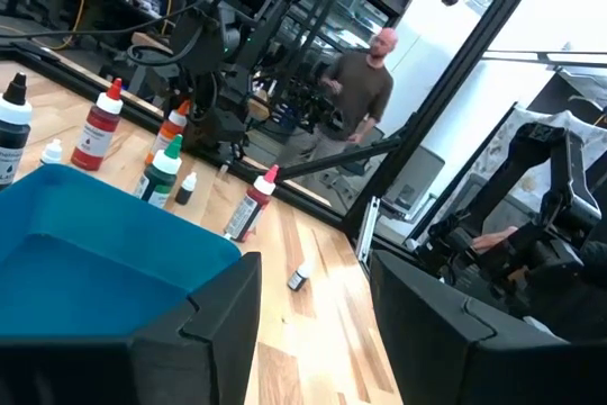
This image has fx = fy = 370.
- pre-approach TCP alignment for the red bottle seen at (101, 119): left 23.5 centimeters and up 0.3 centimeters
- the red bottle seen at (101, 119) along-axis offset from the fingertips: 35.1 centimeters
- lateral gap from the fingertips to the orange-topped bottle seen at (174, 124): left 16.5 centimeters
